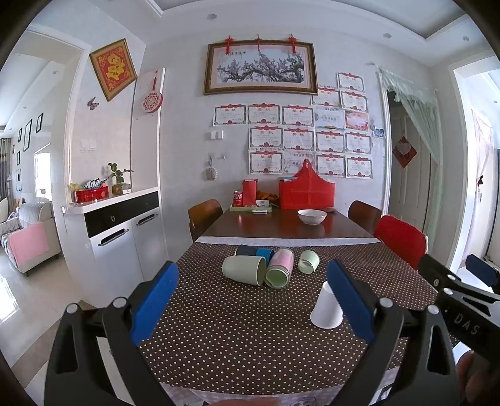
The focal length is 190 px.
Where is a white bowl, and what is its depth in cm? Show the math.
Position in the image: (313, 217)
Edge pixels: (298, 217), (325, 217)
Apparent span = 325 - 298 = 27 px
Real span ≈ 15.4 cm
Depth = focal length · real span / apparent span = 190 · 15.4 / 27 = 108.4 cm
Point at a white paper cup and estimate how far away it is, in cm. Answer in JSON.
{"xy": [327, 314], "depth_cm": 32.4}
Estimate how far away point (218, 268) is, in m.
0.59
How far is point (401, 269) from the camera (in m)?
0.50
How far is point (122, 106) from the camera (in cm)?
135.3
